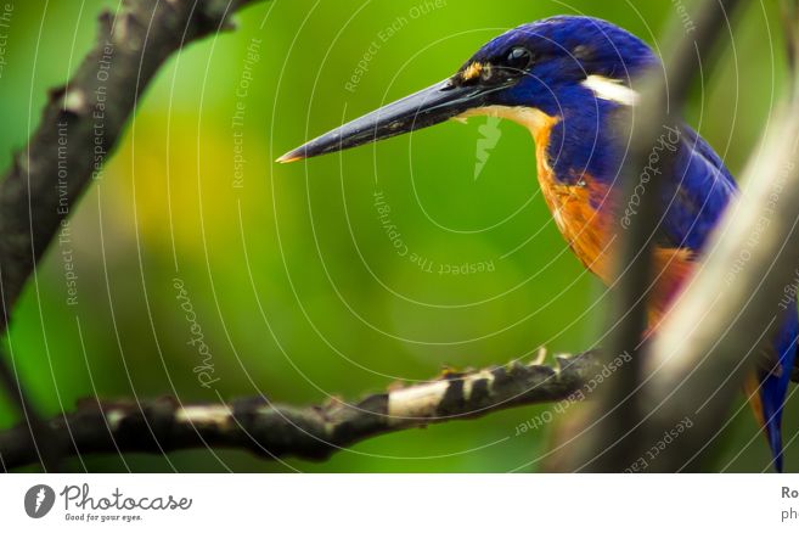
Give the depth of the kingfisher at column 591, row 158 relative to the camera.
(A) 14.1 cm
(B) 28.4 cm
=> B
